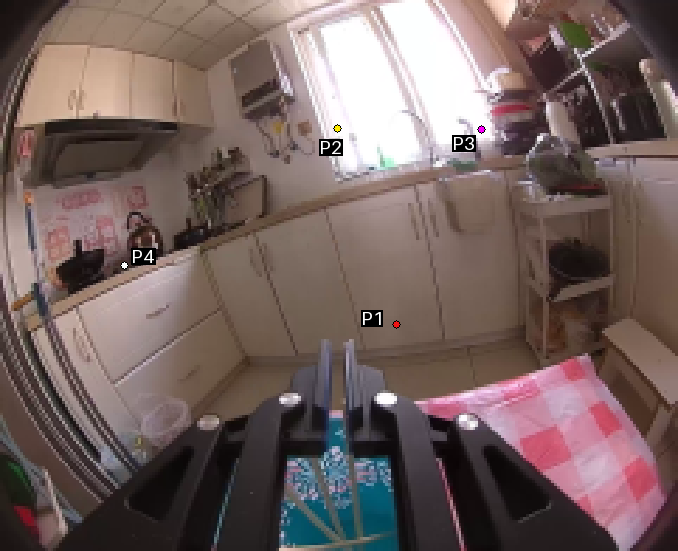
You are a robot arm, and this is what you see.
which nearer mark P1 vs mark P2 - Mark P1.
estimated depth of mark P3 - 1.17 meters.
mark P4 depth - 1.22 meters.
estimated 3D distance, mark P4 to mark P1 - 1.61 meters.
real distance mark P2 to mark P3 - 0.89 meters.
